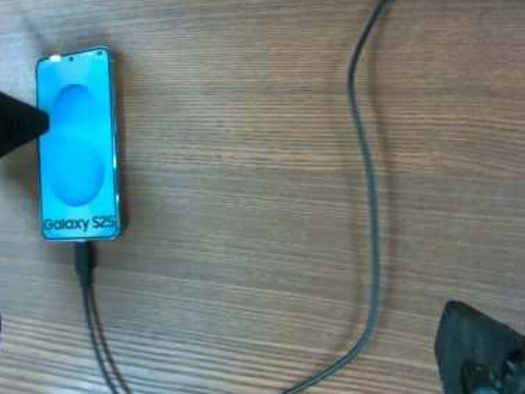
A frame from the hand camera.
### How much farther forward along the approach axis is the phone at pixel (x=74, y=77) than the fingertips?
It's 0.27m.

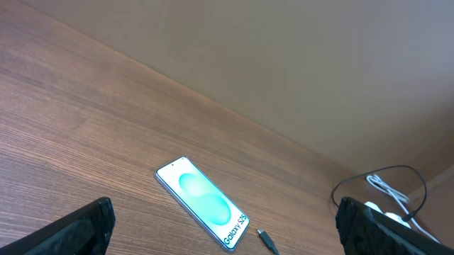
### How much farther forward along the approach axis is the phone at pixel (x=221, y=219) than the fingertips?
It's 0.15m.

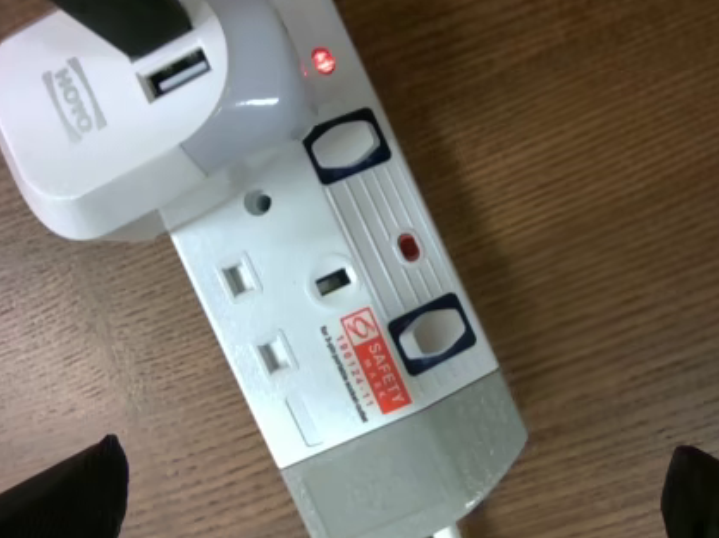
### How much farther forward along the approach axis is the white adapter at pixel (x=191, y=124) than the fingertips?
It's 0.04m.

